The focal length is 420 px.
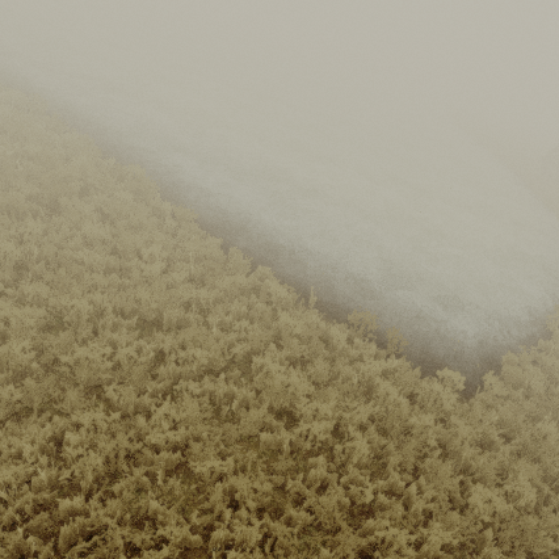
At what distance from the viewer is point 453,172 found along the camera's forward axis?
1074 inches

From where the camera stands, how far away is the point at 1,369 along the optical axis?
6.26 meters

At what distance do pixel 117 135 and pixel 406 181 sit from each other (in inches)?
551

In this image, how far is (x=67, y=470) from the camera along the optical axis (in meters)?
5.13

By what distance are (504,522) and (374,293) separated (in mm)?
6289

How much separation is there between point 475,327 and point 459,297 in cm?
157

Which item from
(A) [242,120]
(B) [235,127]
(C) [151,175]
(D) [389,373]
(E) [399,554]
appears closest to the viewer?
(E) [399,554]

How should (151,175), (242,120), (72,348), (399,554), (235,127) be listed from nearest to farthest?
(399,554)
(72,348)
(151,175)
(235,127)
(242,120)

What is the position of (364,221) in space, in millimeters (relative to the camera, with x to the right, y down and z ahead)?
(3213, -2144, 15463)

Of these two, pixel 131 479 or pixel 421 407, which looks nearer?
pixel 131 479

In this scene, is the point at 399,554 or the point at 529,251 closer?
the point at 399,554

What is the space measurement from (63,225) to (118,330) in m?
3.46

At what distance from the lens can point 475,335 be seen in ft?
33.5

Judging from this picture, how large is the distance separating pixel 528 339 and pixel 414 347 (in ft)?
12.9

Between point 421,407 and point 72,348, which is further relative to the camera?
point 421,407

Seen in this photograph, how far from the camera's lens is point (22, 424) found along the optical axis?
18.9 feet

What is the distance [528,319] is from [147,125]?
1593cm

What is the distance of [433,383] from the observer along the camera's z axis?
7348 mm

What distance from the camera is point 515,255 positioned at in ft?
53.5

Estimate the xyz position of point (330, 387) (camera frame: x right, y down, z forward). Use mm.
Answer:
(898, 1872, 7072)

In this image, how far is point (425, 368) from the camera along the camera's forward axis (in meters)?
8.59
